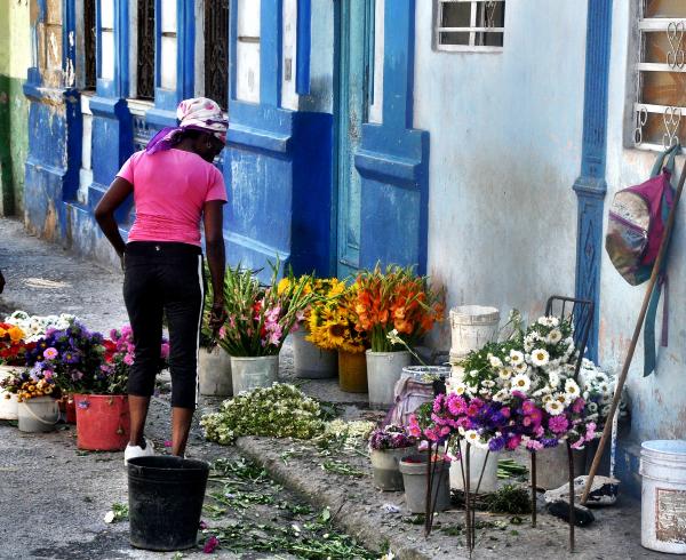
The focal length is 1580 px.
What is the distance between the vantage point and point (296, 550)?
6.49 metres

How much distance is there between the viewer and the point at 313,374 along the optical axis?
9688 millimetres

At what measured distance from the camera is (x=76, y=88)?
1642cm

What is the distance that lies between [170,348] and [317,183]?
3.99 m

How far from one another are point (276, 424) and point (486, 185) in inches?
67.9

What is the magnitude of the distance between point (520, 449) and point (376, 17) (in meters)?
3.39

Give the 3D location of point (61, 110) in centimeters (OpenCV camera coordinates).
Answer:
(-296, -178, 1658)

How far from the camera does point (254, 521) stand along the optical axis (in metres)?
6.91

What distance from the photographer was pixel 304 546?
6.53 m

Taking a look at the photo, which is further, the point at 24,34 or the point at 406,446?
the point at 24,34

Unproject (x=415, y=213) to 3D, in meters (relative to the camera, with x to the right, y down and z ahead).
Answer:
(0.43, -0.40, 9.44)

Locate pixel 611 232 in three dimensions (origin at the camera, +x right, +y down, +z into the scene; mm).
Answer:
(1162, -206, 6840)

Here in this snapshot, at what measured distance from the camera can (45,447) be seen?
821cm

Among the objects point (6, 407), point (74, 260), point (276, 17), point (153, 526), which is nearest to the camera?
point (153, 526)

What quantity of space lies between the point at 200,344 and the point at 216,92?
419cm

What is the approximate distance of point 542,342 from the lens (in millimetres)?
6512

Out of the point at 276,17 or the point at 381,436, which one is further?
the point at 276,17

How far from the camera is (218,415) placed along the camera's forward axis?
27.5 feet

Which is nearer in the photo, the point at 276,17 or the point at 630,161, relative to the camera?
the point at 630,161

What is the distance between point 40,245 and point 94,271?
229 cm

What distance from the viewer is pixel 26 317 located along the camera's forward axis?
8.96 metres

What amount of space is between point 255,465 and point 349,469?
0.57 m

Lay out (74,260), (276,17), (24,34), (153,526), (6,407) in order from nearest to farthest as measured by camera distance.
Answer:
1. (153,526)
2. (6,407)
3. (276,17)
4. (74,260)
5. (24,34)
